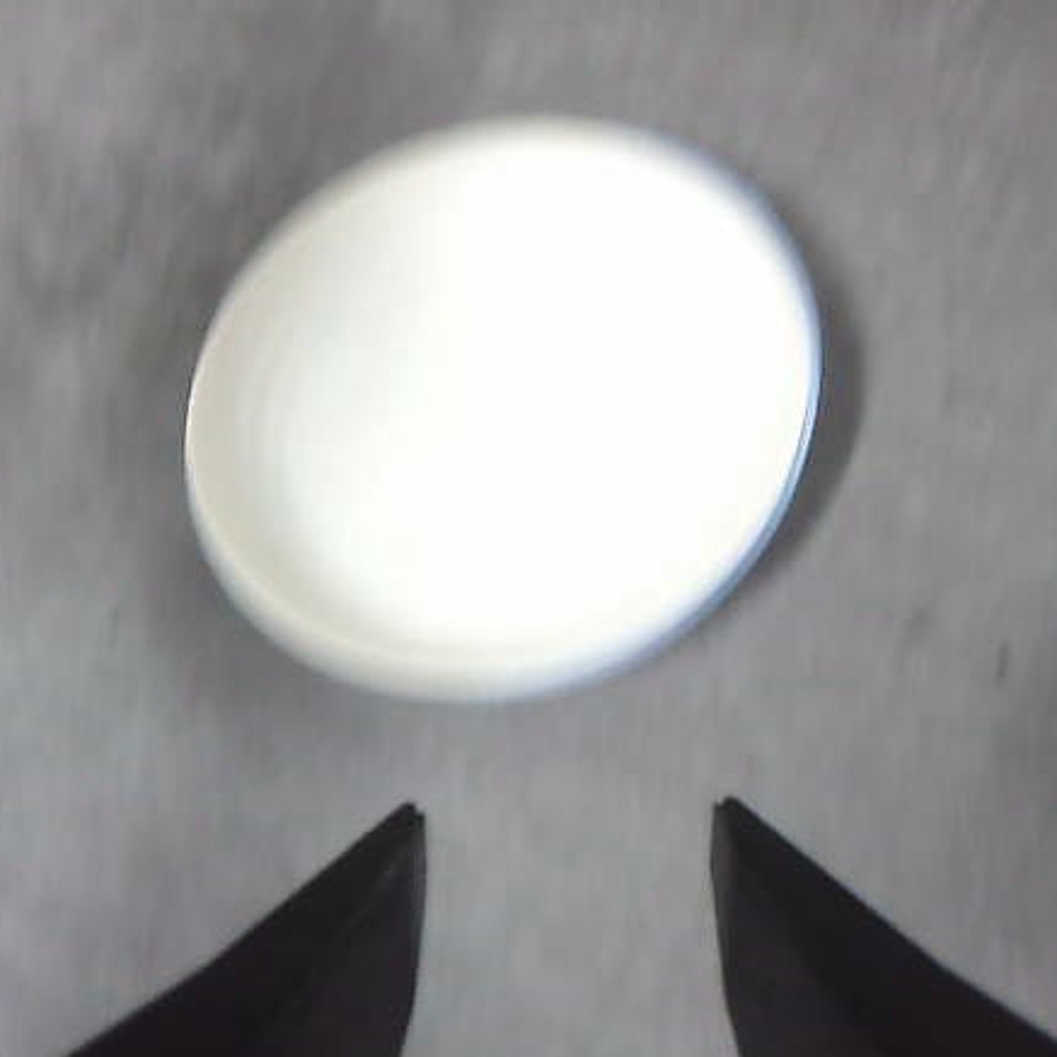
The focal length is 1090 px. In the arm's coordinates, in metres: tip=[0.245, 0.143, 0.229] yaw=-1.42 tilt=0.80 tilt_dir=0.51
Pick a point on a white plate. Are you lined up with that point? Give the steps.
White plate: pixel (501, 400)
Going straight down, the gripper lands at: (807, 932)
Offset right in the image: about -0.092 m
Offset up in the image: about 0.175 m
Image right, in the arm's axes = (cos(yaw), sin(yaw)) = (cos(-1.42), sin(-1.42)) = (0.150, -0.989)
Image up, in the arm's axes = (-sin(yaw), cos(yaw)) = (0.989, 0.150)
Move = offset right * image right + offset up * image up = -0.092 * (0.150, -0.989) + 0.175 * (0.989, 0.150) = (0.159, 0.117) m
Goal = tip + move = (0.245, 0.143) + (0.159, 0.117) = (0.404, 0.260) m
Distance to move = sqrt(0.159^2 + 0.117^2) = 0.197 m
Lined up (within 0.02 m)? 0.197 >= 0.02, so no
